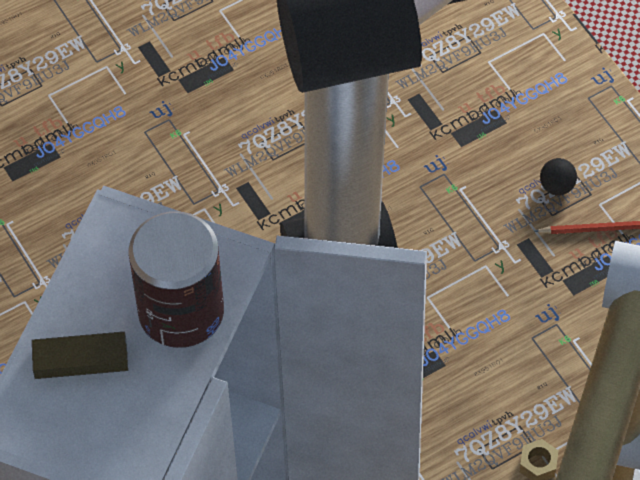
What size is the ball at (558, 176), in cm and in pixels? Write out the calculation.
Real size: about 4.2 cm
Edge pixels: (558, 158), (558, 195)
Apparent size = 195 - 158 = 37 px
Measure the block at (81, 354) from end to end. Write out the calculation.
Real size: about 7.9 cm
Edge pixels: (32, 359), (126, 351)
Apparent size = sqrt((126 - 32)^2 + (359 - 351)^2) = 94 px
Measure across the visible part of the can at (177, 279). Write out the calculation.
Real size: about 7.2 cm
Edge pixels: (133, 284), (220, 275)
Apparent size = sqrt((220 - 133)^2 + (284 - 275)^2) = 87 px
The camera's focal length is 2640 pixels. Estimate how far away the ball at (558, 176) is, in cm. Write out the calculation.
Distance = focal length * real size / apparent size = 2640 * 4.2 / 37 = 299.7 cm
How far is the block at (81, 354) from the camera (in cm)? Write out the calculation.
Distance = focal length * real size / apparent size = 2640 * 7.9 / 94 = 221.9 cm
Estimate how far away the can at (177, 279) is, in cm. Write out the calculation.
Distance = focal length * real size / apparent size = 2640 * 7.2 / 87 = 218.5 cm
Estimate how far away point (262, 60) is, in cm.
313.8
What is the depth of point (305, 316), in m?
2.399
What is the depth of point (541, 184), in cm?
302.2
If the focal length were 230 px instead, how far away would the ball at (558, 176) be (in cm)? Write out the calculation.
Distance = focal length * real size / apparent size = 230 * 4.2 / 37 = 26.1 cm
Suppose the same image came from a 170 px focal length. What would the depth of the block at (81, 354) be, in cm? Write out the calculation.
Distance = focal length * real size / apparent size = 170 * 7.9 / 94 = 14.3 cm
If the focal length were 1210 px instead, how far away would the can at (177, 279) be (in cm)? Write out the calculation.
Distance = focal length * real size / apparent size = 1210 * 7.2 / 87 = 100.1 cm
